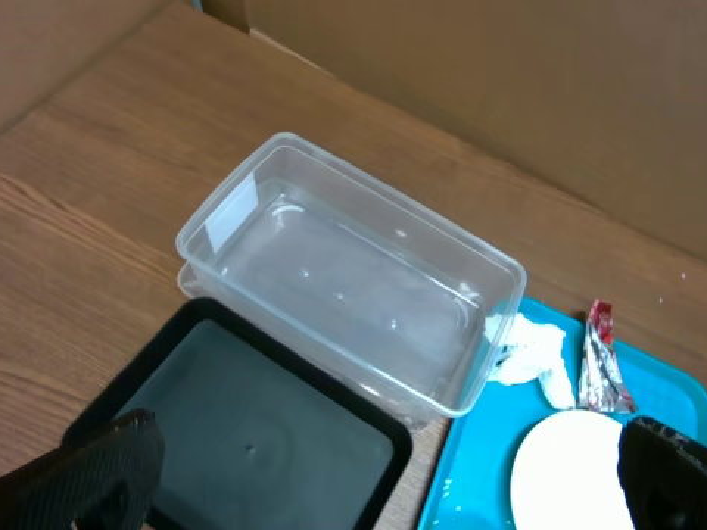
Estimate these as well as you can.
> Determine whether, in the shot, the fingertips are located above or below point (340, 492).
The fingertips appear above point (340, 492) in the shot.
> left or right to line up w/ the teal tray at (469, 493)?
Looks like right.
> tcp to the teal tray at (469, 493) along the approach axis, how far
26.5 centimetres forward.
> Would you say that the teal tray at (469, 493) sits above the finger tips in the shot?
No.
